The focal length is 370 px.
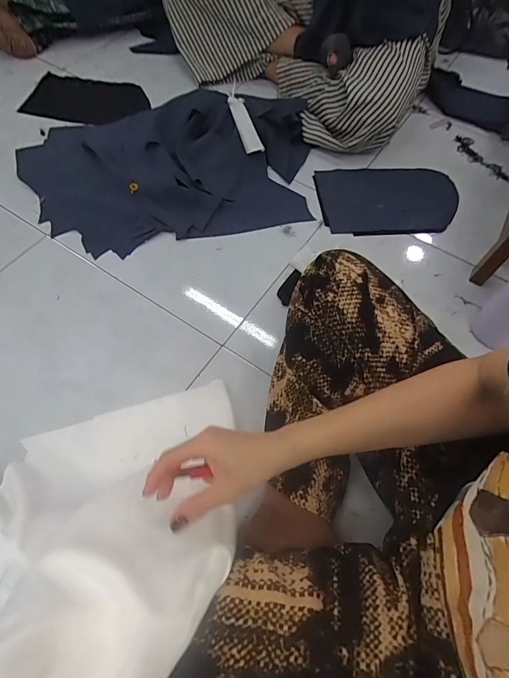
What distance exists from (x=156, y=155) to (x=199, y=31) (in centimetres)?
44.1

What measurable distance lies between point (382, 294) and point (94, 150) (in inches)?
24.11

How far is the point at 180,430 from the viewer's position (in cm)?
51.2

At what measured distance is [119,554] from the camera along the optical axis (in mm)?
331

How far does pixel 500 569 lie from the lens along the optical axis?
23.2cm

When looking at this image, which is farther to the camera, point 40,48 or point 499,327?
point 40,48

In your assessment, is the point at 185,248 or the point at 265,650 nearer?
the point at 265,650

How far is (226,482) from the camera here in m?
0.335

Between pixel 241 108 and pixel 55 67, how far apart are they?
51.1cm

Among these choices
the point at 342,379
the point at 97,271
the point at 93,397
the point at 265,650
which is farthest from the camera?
the point at 97,271

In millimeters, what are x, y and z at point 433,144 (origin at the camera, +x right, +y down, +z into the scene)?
(399, -434, 818)

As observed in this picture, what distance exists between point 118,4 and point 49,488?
1060 millimetres

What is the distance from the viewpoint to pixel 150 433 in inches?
19.88

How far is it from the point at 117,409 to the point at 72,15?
3.146ft

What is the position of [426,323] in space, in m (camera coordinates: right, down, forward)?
(0.218, -0.020, 0.463)

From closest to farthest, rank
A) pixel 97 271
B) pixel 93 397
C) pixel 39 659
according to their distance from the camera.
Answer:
1. pixel 39 659
2. pixel 93 397
3. pixel 97 271

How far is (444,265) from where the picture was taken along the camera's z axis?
0.667m

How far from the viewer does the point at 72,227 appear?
0.664 meters

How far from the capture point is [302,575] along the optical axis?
1.159 ft

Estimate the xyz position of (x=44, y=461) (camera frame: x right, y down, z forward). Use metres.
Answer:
(-0.276, 0.161, 0.482)

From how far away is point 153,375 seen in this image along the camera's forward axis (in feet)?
1.823

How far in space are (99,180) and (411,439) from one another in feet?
2.205

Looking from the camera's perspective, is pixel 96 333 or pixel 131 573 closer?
pixel 131 573
